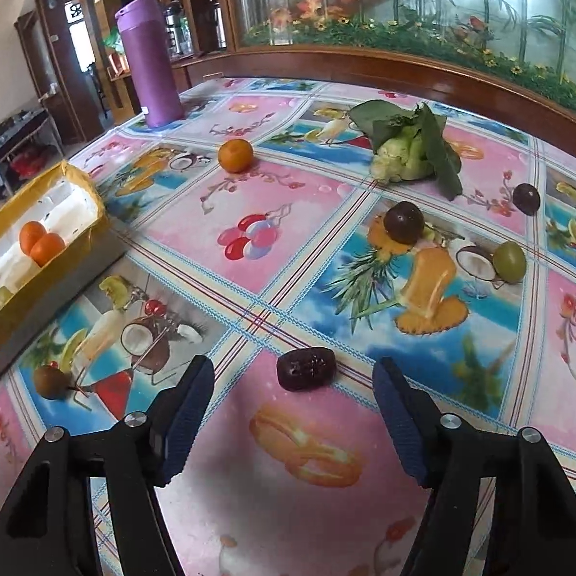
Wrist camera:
Operator: If I tell you to grab whichever is farther right in the image, which do you take, the purple flask or the green fruit at (509, 262)?
Robot: the green fruit
Operator: If detections are sorted by top-left-origin y in ascending order, which comes first, the purple flask or the green fruit at (509, 262)?
Robot: the purple flask
Operator: If the image were flipped so that up becomes down, which side of the dark wrinkled date would the green fruit at (509, 262) be on, right or left?
Robot: right
Operator: Suppose the robot picks up the dark wrinkled date, then the purple flask. Which way does its hand move between the picks, right or left?
Robot: left
Operator: Suppose a radar at the camera lens pinged once. Would the echo off the green fruit at (509, 262) arrive after the echo off the purple flask?
Robot: no
Operator: If rows were numbered upward starting from the bottom edge, which of the dark wrinkled date or the purple flask would be in a lower-numbered row?
Robot: the dark wrinkled date
